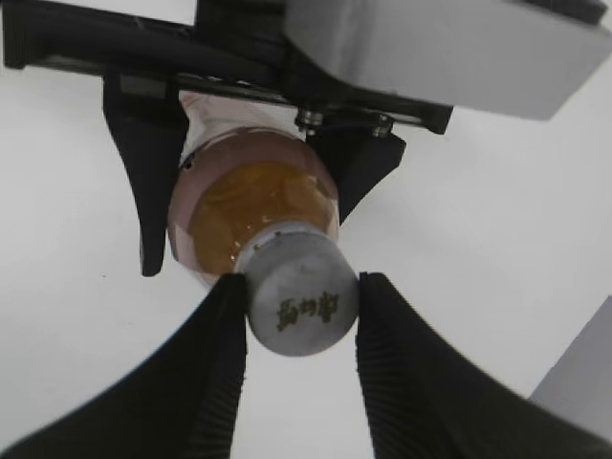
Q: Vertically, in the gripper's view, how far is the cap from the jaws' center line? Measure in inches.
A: up by 0.5 in
